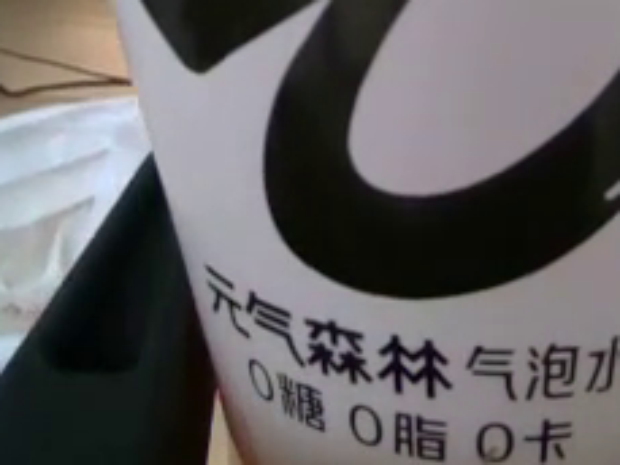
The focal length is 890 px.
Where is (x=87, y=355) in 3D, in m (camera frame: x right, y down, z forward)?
(-0.020, 0.011, 0.088)

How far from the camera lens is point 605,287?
0.067 metres

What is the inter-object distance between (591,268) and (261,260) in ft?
0.086

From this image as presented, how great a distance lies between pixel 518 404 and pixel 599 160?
24 millimetres

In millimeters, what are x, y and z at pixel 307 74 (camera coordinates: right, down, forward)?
(0, -11, 61)

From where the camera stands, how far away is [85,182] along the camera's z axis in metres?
0.624

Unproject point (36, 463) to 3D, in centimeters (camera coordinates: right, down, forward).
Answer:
(-2.1, 1.8, 7.6)

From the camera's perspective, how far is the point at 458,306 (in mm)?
68

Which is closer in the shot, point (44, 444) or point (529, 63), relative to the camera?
point (529, 63)

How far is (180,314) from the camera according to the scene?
90mm

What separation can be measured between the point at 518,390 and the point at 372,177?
23 mm

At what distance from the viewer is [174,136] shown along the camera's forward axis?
0.074 metres

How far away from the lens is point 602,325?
6.9 cm

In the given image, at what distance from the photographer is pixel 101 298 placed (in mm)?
92

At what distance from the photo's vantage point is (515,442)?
7.6 cm

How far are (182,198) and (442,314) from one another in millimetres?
25

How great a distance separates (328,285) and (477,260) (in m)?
0.012

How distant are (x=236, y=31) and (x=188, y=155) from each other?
0.015 metres

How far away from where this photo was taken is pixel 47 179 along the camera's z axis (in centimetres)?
62.0
